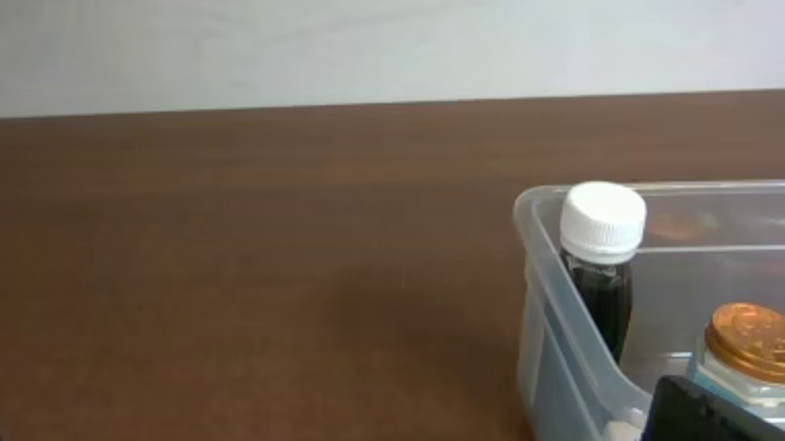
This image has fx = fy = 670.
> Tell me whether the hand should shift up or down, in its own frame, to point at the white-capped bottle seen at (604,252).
down
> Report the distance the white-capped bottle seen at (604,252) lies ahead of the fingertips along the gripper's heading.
about 14.4 centimeters
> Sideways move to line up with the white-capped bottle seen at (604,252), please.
right 10.5 centimeters
